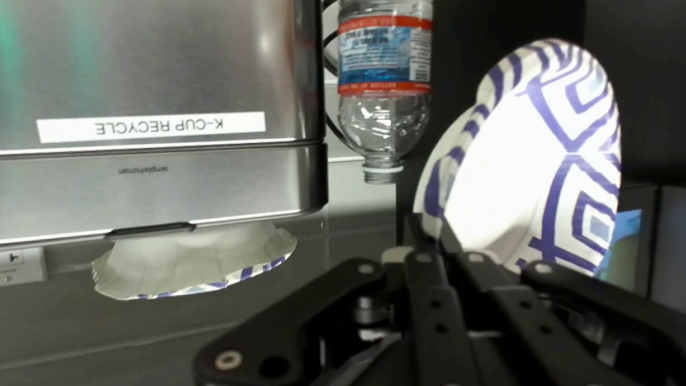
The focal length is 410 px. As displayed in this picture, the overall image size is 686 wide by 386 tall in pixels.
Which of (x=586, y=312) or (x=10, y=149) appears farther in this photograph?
(x=10, y=149)

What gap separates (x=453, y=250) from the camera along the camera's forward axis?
0.435ft

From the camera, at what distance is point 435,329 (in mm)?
87

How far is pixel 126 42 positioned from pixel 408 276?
0.209 meters

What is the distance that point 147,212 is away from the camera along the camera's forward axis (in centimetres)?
24.5

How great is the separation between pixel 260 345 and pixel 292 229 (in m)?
0.483

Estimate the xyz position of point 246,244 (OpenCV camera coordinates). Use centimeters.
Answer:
(-6.9, 3.6, 29.3)

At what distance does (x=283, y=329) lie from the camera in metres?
0.094

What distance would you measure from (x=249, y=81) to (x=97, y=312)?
0.402 meters

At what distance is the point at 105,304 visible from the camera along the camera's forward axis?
1.641 feet

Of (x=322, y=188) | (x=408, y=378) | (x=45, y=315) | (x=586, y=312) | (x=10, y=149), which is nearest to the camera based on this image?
(x=408, y=378)

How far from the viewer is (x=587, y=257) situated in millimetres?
196

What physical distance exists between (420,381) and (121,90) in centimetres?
23.0

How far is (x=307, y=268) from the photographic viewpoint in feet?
1.914

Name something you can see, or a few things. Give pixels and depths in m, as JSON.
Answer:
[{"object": "bowl", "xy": [508, 161], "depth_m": 0.188}, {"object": "recycling bin", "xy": [156, 78], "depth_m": 0.237}]

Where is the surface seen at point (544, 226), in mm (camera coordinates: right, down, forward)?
(98, 17, 199)

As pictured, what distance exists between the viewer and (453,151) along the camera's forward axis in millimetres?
149

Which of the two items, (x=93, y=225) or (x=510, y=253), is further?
(x=93, y=225)
